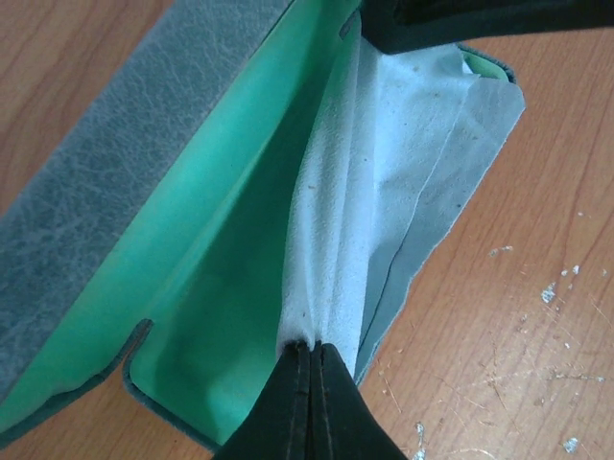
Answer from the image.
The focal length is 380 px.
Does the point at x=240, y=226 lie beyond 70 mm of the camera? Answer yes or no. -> yes
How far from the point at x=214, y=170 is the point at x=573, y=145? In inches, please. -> 6.1 in
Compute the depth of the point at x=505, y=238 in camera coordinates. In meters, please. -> 0.151 m
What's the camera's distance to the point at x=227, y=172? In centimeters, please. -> 14.8 cm
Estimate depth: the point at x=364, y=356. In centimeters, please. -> 13.1 cm
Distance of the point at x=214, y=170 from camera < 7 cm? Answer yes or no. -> no
